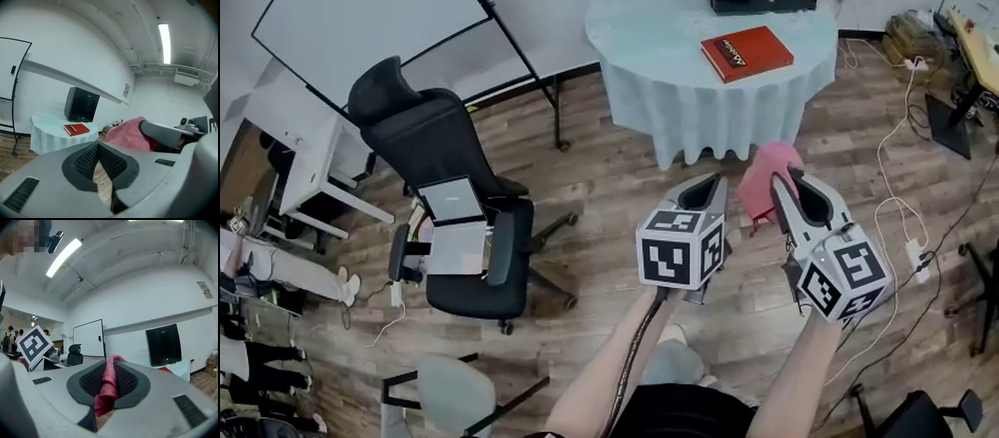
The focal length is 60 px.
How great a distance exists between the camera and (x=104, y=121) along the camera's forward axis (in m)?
2.290

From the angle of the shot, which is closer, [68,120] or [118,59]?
[68,120]

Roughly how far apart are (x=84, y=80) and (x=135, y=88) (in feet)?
8.849

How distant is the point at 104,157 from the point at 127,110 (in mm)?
3277

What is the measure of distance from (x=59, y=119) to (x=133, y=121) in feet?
2.969

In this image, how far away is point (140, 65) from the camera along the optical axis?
2174 millimetres

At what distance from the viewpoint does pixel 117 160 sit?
64 mm

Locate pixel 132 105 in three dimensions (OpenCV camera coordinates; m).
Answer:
(1.156, -0.175, 3.109)

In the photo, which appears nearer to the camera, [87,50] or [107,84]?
[87,50]

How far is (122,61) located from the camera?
2.024 m

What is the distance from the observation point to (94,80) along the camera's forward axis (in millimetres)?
1396

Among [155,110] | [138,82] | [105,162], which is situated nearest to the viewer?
[105,162]

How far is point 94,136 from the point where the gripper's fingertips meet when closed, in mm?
681

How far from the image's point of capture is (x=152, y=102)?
2590mm

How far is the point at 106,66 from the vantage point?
154.3 cm

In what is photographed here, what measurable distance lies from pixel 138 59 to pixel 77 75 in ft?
7.285

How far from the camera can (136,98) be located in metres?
3.051

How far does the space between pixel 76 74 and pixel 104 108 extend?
131.3cm

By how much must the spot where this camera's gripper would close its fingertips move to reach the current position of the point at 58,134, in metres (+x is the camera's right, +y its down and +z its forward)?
(-0.418, 0.171, 0.319)

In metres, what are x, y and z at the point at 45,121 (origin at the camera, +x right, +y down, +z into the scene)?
(-0.669, 0.144, 0.483)

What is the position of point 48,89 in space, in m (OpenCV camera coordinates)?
(-1.084, -0.365, 0.839)

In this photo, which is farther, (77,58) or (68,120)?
(77,58)

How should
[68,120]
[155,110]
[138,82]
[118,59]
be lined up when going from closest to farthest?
1. [68,120]
2. [118,59]
3. [155,110]
4. [138,82]

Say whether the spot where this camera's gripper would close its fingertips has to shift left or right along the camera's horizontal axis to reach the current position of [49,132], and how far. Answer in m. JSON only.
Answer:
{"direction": "left", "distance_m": 0.488}

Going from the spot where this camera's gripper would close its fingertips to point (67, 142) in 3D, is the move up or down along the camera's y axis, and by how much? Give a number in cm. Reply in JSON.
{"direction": "down", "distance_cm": 24.5}

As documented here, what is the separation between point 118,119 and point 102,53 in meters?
2.482

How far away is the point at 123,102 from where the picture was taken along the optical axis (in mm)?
2803
